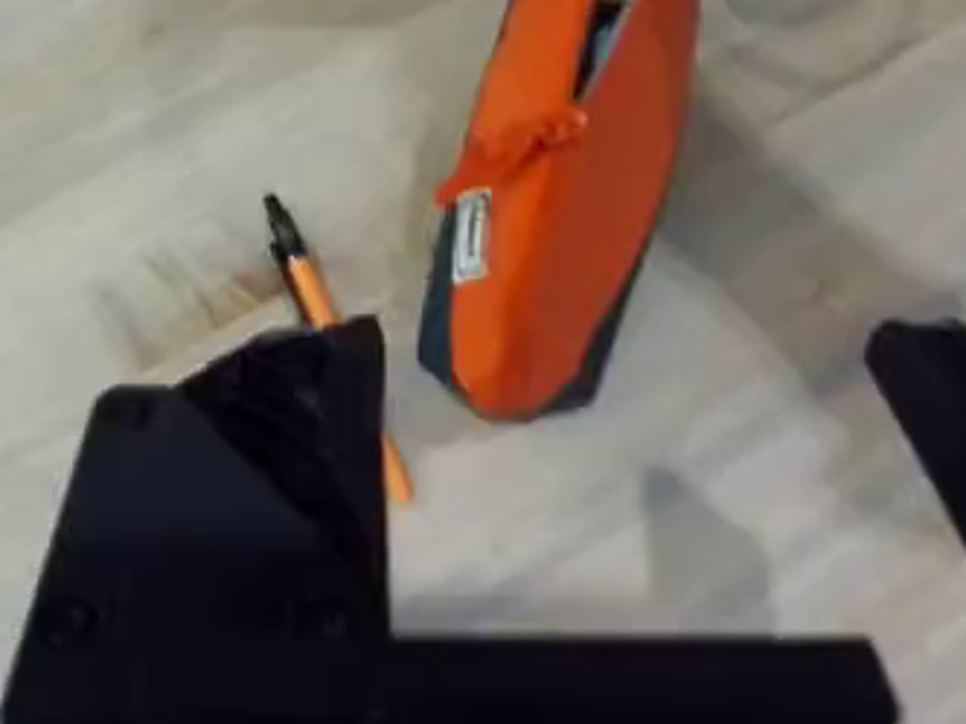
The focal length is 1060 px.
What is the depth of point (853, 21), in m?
0.51
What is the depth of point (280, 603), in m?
0.11
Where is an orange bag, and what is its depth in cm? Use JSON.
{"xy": [551, 196], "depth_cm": 37.5}
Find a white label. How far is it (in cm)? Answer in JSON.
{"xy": [472, 202], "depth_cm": 42.0}
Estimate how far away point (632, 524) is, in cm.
42.4
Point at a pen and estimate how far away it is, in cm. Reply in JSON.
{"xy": [298, 268], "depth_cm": 44.8}
